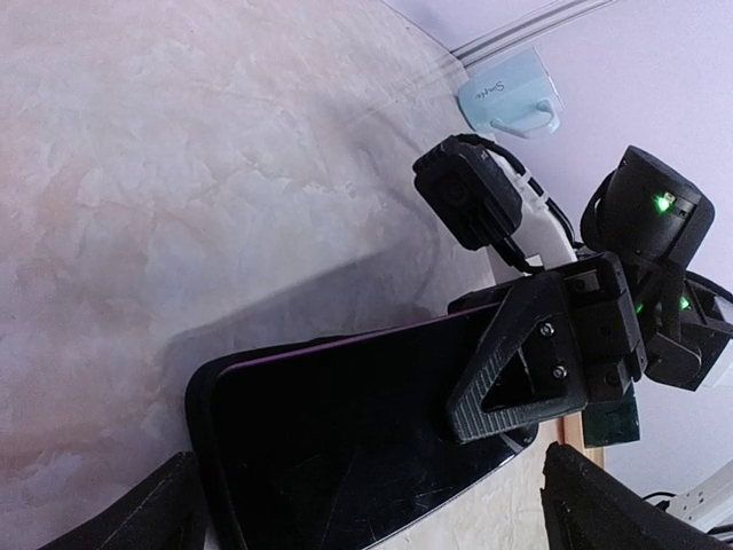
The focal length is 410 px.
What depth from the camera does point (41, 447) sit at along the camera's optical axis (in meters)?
0.07

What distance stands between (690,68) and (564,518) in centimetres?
68.6

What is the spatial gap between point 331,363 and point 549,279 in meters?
0.10

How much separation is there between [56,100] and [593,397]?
238 millimetres

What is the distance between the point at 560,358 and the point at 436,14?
0.50 m

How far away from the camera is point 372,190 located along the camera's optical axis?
0.22m

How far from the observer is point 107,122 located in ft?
0.34

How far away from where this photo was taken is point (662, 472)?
547 millimetres

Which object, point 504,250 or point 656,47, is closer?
point 504,250

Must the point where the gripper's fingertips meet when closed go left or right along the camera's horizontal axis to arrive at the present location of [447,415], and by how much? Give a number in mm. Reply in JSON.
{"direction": "right", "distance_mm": 28}

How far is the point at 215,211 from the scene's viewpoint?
0.13 metres

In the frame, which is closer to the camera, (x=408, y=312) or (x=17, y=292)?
(x=17, y=292)

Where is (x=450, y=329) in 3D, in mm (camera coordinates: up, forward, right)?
(-21, 155, 32)

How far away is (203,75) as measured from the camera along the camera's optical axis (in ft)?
0.46

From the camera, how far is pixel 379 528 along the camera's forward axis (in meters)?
0.11

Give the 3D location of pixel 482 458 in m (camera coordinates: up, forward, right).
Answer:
(-0.076, 0.151, 0.048)

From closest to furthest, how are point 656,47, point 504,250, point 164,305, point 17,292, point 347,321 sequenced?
point 17,292, point 164,305, point 347,321, point 504,250, point 656,47

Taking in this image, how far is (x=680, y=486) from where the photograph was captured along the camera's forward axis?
0.53 meters

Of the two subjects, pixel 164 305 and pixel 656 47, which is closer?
pixel 164 305

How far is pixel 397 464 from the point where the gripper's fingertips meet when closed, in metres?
0.03

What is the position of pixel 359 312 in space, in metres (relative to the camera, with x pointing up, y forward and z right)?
(-0.016, 0.180, -0.004)

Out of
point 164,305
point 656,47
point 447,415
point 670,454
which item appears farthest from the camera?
point 670,454

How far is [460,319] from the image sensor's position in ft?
0.53

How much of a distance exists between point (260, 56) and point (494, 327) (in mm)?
166

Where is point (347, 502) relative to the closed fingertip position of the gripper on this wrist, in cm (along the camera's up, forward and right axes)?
(-1.8, 1.5, -0.7)

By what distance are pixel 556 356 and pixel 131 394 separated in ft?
0.54

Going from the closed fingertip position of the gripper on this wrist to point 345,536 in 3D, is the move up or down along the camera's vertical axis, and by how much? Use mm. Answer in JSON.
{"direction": "down", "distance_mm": 29}
